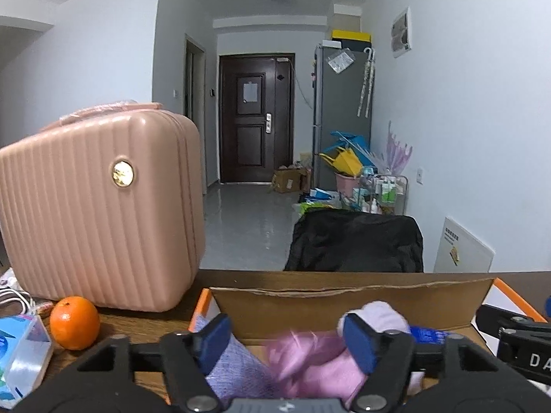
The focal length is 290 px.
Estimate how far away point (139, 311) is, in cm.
32.9
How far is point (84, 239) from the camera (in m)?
0.268
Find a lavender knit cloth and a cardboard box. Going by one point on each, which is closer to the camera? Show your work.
Lavender knit cloth: pixel (238, 376), depth ~ 16.2 cm
Cardboard box: pixel (286, 180), depth ~ 398.4 cm
Depths: 16.2 < 398.4
Closer: lavender knit cloth
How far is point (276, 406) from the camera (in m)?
0.059
